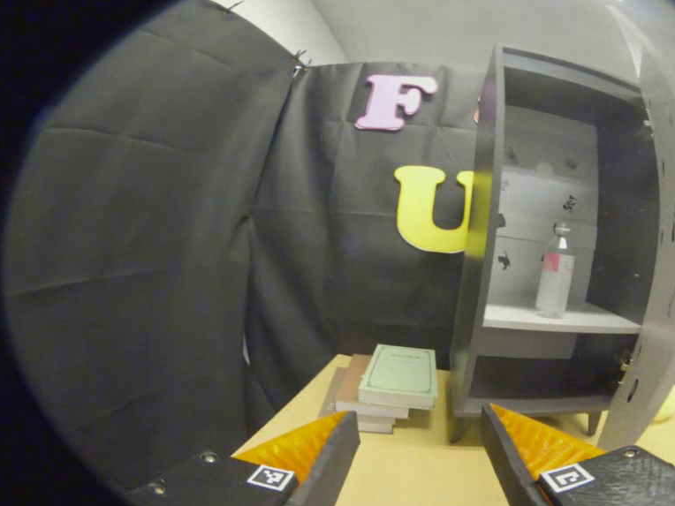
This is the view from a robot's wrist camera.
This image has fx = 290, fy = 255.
distance from camera to pixel [443, 149]	71.8 centimetres.
depth difference (pixel [342, 99] farther than pixel [527, 182])	32.2 centimetres.
depth at pixel [406, 336]	75.0 centimetres.
point-to-point distance pixel [383, 133]–pixel [527, 182]	45.6 centimetres.
pixel [383, 133] depth beyond pixel [512, 201]	28.0 centimetres.
camera depth of pixel [358, 151]	79.4 centimetres.
